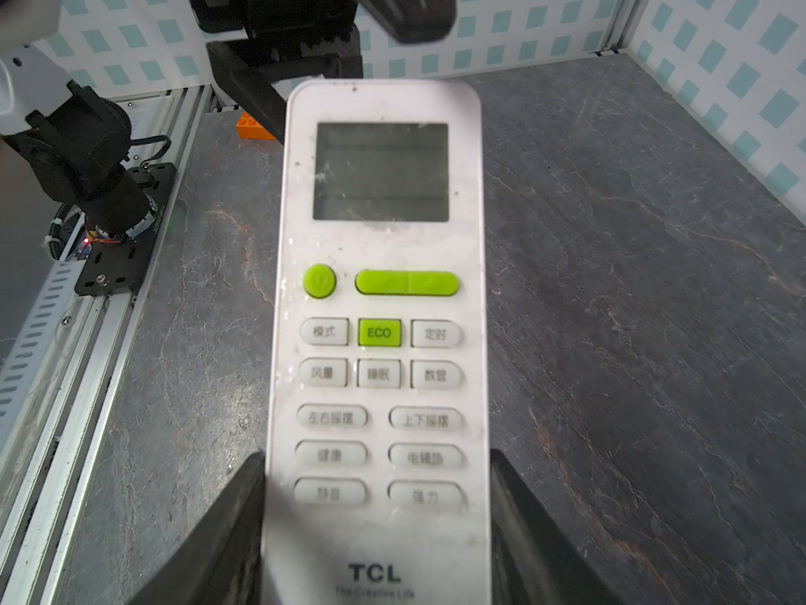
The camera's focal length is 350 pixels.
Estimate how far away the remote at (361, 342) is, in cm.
9.0
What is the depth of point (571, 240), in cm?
38.2
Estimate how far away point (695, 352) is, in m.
0.307
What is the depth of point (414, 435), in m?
0.086
